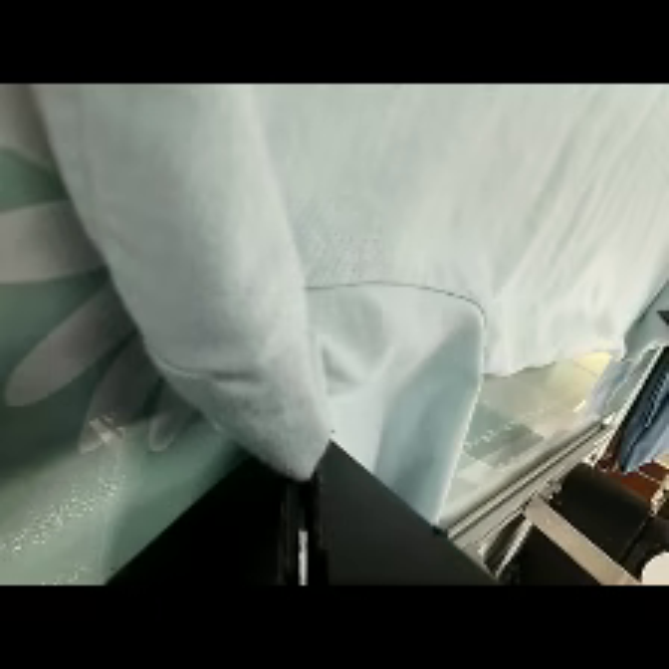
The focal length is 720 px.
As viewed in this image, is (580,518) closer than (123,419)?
No

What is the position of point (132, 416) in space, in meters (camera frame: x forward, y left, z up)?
(0.148, 0.037, -0.015)

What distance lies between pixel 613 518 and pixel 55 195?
1.931 feet

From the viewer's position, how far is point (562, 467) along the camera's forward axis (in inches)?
23.87

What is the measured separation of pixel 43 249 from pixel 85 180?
0.041 ft

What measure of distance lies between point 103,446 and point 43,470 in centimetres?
1.3

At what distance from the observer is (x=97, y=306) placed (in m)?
0.12

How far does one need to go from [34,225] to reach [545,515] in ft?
1.68

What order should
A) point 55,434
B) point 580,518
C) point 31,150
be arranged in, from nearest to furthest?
point 31,150 < point 55,434 < point 580,518

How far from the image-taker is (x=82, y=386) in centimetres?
13.3

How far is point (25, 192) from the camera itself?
0.10 m

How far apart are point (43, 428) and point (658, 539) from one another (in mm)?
576

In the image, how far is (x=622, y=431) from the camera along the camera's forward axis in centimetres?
102.0

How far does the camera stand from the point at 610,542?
0.58 meters

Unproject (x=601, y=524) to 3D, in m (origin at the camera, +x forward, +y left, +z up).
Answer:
(0.591, -0.239, -0.147)

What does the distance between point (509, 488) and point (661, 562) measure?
0.16 metres

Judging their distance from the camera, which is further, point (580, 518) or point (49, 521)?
point (580, 518)

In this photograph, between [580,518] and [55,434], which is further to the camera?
[580,518]

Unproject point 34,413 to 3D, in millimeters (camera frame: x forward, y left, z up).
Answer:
(128, 49, -12)

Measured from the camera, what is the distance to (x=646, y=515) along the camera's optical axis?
1.941 ft

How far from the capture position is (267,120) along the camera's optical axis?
133 mm

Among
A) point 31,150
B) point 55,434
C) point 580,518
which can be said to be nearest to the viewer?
point 31,150

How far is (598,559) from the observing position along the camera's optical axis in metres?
0.52
